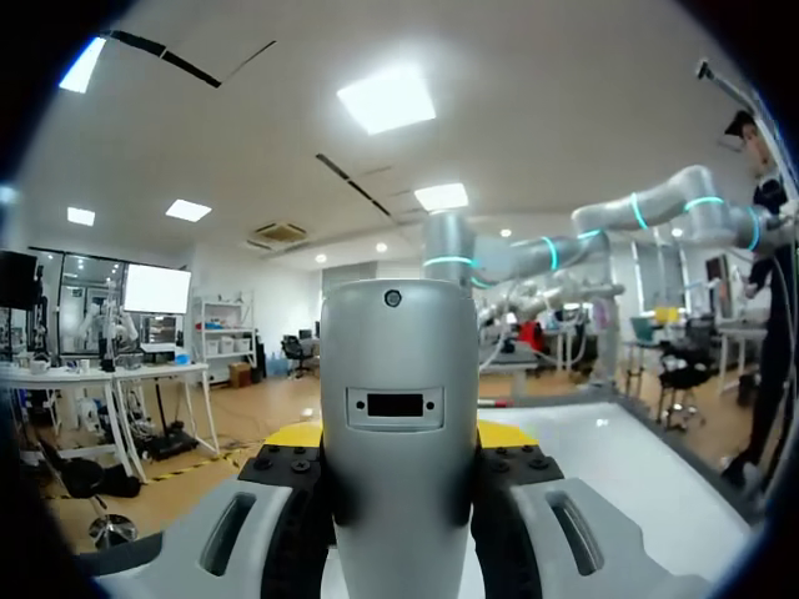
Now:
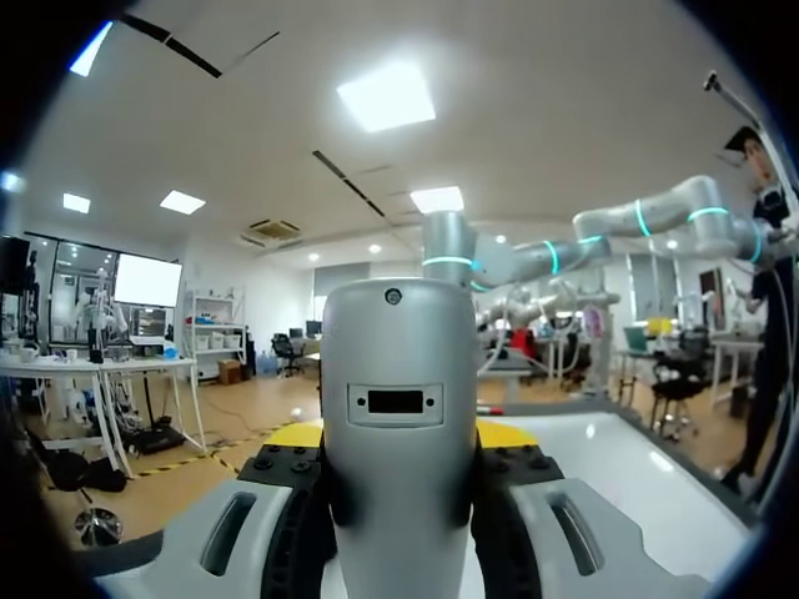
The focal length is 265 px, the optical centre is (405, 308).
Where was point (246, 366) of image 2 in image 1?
[256, 369]
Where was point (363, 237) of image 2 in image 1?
[370, 237]
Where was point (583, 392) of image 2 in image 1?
[591, 383]
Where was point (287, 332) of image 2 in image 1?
[297, 334]
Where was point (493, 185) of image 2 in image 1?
[496, 180]
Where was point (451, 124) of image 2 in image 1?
[451, 123]
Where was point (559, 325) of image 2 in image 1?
[567, 317]
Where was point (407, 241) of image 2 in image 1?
[413, 239]
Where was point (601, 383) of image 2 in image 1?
[608, 374]
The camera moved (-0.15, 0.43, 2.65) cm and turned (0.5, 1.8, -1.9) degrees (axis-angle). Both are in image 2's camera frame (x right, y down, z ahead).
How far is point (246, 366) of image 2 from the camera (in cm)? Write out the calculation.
Match in image 1: (256, 369)
Lens distortion: too large to triangulate
Estimated depth: about 413.5 cm
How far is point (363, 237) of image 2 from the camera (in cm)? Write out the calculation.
Match in image 1: (370, 237)
Lens distortion: small
With the camera's turn undone = (370, 237) rotated by (-0.5, -1.8, 1.9) degrees = (364, 238)
Parallax in x = 364 - 363 = 1 px, too small to triangulate
Estimated depth: about 439.1 cm
